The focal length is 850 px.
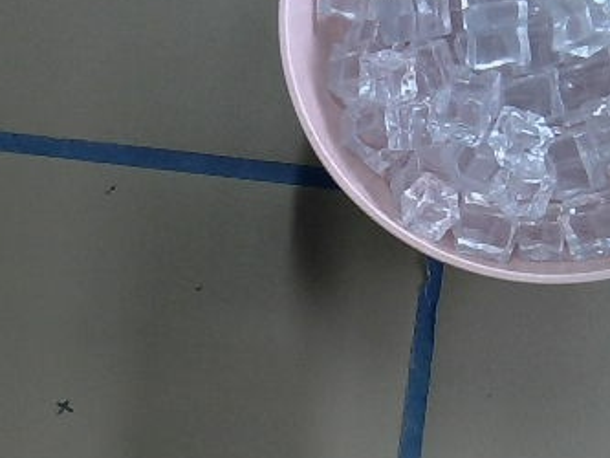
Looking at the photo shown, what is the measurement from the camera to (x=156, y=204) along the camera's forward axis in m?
0.421

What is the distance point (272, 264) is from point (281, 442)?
8.5 cm

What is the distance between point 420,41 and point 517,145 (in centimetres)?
6.0

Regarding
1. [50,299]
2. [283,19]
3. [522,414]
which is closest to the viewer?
[283,19]

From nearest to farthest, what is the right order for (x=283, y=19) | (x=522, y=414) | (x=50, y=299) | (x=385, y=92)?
(x=283, y=19)
(x=385, y=92)
(x=522, y=414)
(x=50, y=299)

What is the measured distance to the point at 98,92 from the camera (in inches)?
17.03

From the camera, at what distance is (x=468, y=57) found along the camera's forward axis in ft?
1.148

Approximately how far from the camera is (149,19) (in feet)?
1.428

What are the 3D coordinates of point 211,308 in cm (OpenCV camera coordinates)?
(-4.5, 3.9, 41.2)

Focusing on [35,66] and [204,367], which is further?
[35,66]

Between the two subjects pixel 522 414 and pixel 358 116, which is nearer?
pixel 358 116

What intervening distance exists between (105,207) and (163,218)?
0.030 metres

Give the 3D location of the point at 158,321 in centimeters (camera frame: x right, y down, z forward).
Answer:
(-7.1, 4.5, 41.3)

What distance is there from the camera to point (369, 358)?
401 millimetres

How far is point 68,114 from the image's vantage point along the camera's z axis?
43.2cm

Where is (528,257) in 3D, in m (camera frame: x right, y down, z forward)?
(0.093, 0.012, 0.349)

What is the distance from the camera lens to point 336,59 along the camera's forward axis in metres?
0.363

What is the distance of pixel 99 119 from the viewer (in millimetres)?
430

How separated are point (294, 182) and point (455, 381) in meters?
0.124

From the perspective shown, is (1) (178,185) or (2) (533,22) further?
(1) (178,185)

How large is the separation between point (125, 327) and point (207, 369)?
1.78 inches

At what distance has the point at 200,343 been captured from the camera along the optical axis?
1.344 ft

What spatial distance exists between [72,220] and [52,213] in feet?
0.035
